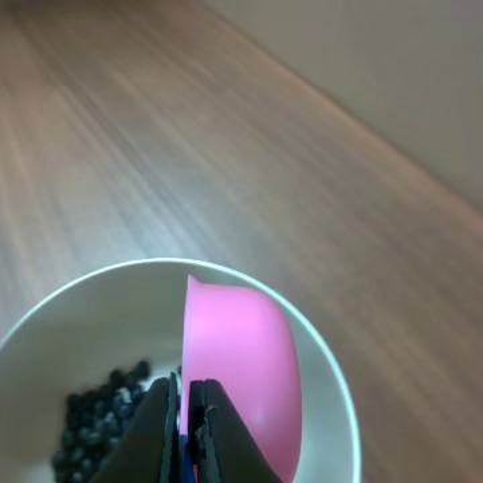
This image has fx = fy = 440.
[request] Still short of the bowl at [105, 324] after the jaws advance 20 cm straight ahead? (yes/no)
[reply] no
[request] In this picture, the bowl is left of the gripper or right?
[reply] left
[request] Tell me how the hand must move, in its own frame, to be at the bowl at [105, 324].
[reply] 5.0 cm to the left, then 7.9 cm down, then 13.9 cm forward
